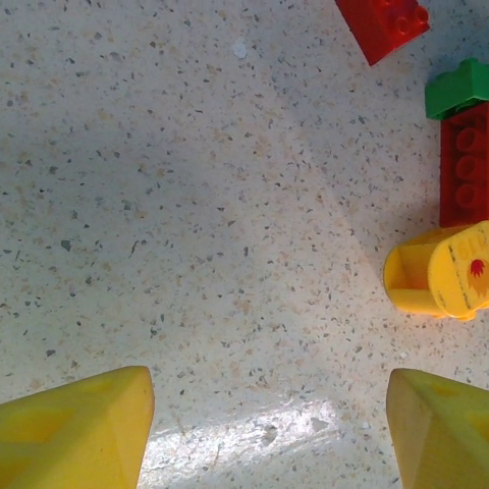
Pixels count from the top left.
Prompt: Which way must the small green brick near (475, 82) move, left or right in the image, to line up with the gripper?
Response: left

Prompt: Does 10 centimeters of forward motion overshoot the small green brick near (475, 82), in terms of where the gripper's fingertips end up? Answer yes or no.
Response: no

